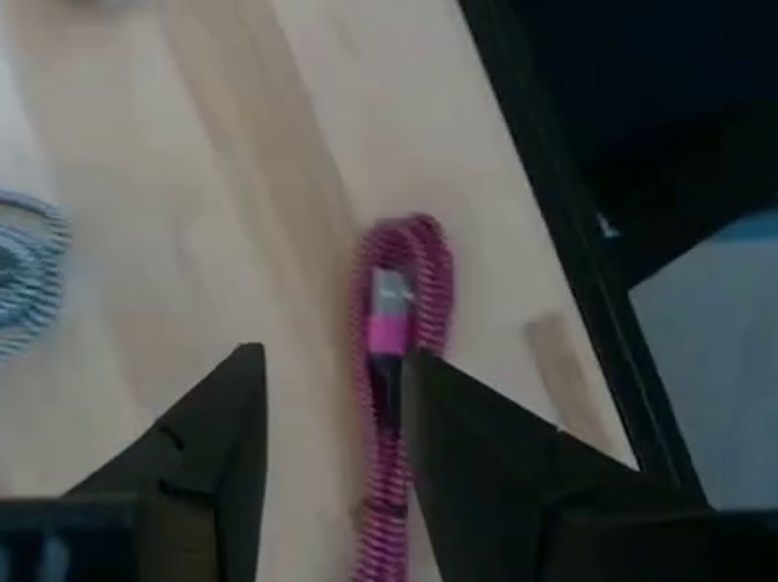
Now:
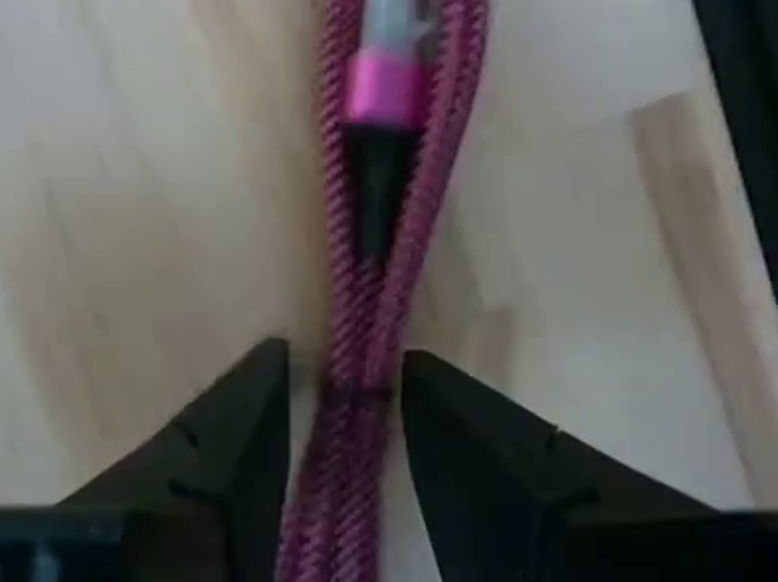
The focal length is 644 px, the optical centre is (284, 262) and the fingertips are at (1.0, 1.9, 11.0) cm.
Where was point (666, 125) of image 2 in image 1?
[548, 332]
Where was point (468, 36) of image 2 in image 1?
[441, 300]
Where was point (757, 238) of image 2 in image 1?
[612, 400]
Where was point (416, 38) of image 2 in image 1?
[405, 303]
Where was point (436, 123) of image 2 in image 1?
[422, 348]
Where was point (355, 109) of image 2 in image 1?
[371, 348]
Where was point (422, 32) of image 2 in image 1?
[409, 299]
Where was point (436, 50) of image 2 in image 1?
[419, 308]
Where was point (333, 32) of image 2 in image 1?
[353, 305]
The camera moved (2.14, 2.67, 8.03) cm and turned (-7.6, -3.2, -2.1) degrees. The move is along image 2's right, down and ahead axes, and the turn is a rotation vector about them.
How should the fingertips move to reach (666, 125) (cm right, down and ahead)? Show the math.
Same point in image 1: (548, 332)
Lens distortion: small
Corrected for the turn = (548, 332) rotated by (7.6, 3.2, 2.1) degrees = (588, 257)
Parallax in y = 257 - 125 = 132 px
Pixels from centre = 257 - 262 = -5 px
Depth = (focal length * move down - pixels from centre * move ahead) / parallax = (644 * 2.67 - (-5) * 8.03) / 132 = (1719.48 - (-40.15)) / 132 = 1759.63 / 132 = 13.3 cm
Right of the camera = (x - centre x) * depth / focal length = (666 - 284) * 13.3 / 644 = 7.9 cm
Down from the camera = (y - centre y) * depth / focal length = (125 - 262) * 13.3 / 644 = -2.8 cm
From the fingertips = (right, down, depth) - fingertips = (7.9, -2.8, 13.3) - (1.0, 1.9, 11.0) = (6.9, -4.7, 2.3) cm
Between the fingers? no
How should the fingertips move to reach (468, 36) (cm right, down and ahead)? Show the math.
Same point in image 1: (441, 300)
Lens distortion: small
Corrected for the turn = (441, 300) rotated by (7.6, 3.2, 2.1) degrees = (480, 221)
Parallax in y = 221 - 36 = 185 px
Pixels from centre = 221 - 262 = -41 px
Depth = (focal length * move down - pixels from centre * move ahead) / parallax = (644 * 2.67 - (-41) * 8.03) / 185 = (1719.48 - (-329.23)) / 185 = 2048.71 / 185 = 11.1 cm
Right of the camera = (x - centre x) * depth / focal length = (468 - 284) * 11.1 / 644 = 3.2 cm
Down from the camera = (y - centre y) * depth / focal length = (36 - 262) * 11.1 / 644 = -3.9 cm
From the fingertips = (right, down, depth) - fingertips = (3.2, -3.9, 11.1) - (1.0, 1.9, 11.0) = (2.2, -5.8, 0.1) cm
Between the fingers? no
